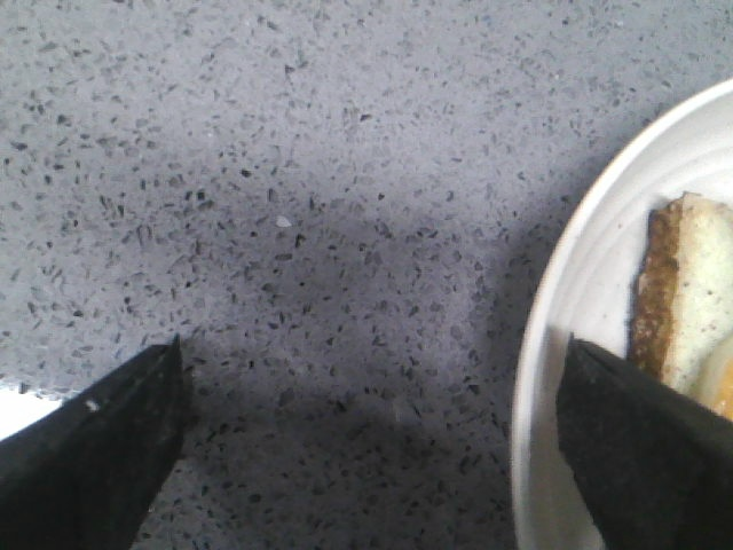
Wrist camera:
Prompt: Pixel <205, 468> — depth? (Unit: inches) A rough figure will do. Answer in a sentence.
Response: The camera is 5 inches from pixel <205, 468>.

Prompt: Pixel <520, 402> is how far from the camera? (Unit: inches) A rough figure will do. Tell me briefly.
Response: Roughly 4 inches from the viewpoint.

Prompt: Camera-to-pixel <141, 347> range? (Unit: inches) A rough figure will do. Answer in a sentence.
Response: The depth is 5 inches.

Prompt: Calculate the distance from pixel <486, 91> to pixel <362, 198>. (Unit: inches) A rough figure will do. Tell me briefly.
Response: Close to 2 inches.

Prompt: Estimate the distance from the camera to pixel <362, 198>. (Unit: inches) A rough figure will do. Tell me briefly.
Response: Estimated at 6 inches.

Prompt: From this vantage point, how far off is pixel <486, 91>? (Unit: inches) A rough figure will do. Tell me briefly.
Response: Roughly 6 inches.

